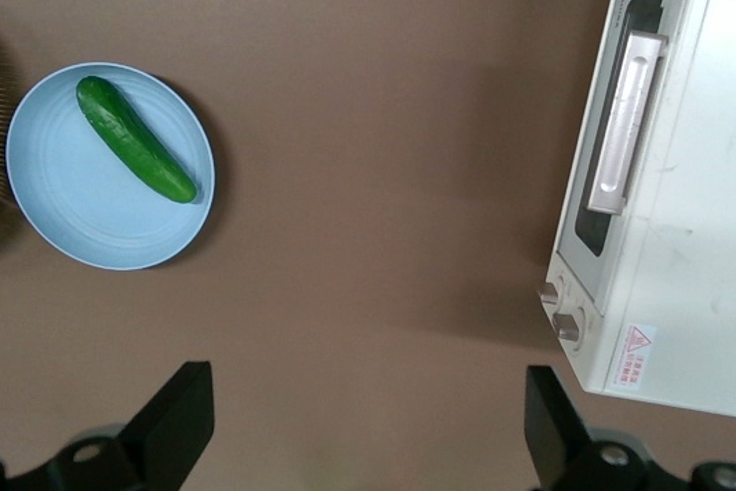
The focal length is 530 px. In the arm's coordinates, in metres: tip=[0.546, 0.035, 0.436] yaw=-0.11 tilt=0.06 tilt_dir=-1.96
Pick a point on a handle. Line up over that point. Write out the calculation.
Handle: at (644, 50)
Going straight down, the gripper lands at: (411, 159)
Gap right in the image ≈ 0.171 m
Gap up in the image ≈ 0.101 m
Image right, in the arm's axes = (cos(yaw), sin(yaw)) = (cos(-0.11), sin(-0.11)) = (0.994, -0.110)
Image up, in the arm's axes = (-sin(yaw), cos(yaw)) = (0.110, 0.994)
Move = gap right × image right + gap up × image up = 0.171 × (0.994, -0.110) + 0.101 × (0.110, 0.994) = (0.181, 0.082) m
New position = tip + move = (0.546, 0.035) + (0.181, 0.082) = (0.727, 0.117) m
Distance to move = √(0.181² + 0.082²) = 0.199 m
Lined up to begin with (within 0.02 m)? 0.199 ≥ 0.02, so no
